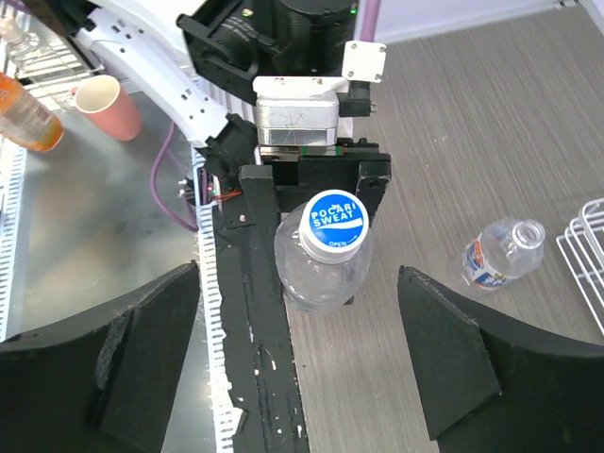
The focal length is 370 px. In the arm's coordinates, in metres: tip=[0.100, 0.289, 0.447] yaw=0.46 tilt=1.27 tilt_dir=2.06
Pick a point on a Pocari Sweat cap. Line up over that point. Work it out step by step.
Pocari Sweat cap: pixel (335, 225)
Spot straight below the gripper: (308, 302)
Gap right in the image: about 0.016 m
Gap up in the image: about 0.021 m
Image right, in the arm's axes = (cos(yaw), sin(yaw)) = (cos(0.46), sin(0.46)) = (0.896, 0.444)
Image up, in the arm's axes = (-sin(yaw), cos(yaw)) = (-0.444, 0.896)
Move = gap right * image right + gap up * image up = 0.016 * (0.896, 0.444) + 0.021 * (-0.444, 0.896) = (0.005, 0.026) m
Target = tip + move = (0.100, 0.289) + (0.005, 0.026) = (0.105, 0.315) m
Length of the move = sqrt(0.005^2 + 0.026^2) = 0.026 m
Lined up before moving (within 0.02 m)? 0.026 >= 0.02, so no
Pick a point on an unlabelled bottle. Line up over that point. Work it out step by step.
Unlabelled bottle: pixel (321, 278)
Spot straight below the gripper: (308, 302)
Gap right in the image: about 0.008 m
Gap up in the image: about 0.008 m
Image right, in the arm's axes = (cos(yaw), sin(yaw)) = (cos(0.46), sin(0.46)) = (0.896, 0.444)
Image up, in the arm's axes = (-sin(yaw), cos(yaw)) = (-0.444, 0.896)
Move = gap right * image right + gap up * image up = 0.008 * (0.896, 0.444) + 0.008 * (-0.444, 0.896) = (0.004, 0.011) m
Target = tip + move = (0.100, 0.289) + (0.004, 0.011) = (0.104, 0.300) m
Length of the move = sqrt(0.004^2 + 0.011^2) = 0.012 m
Lined up before moving (within 0.02 m)? 0.012 < 0.02, so yes
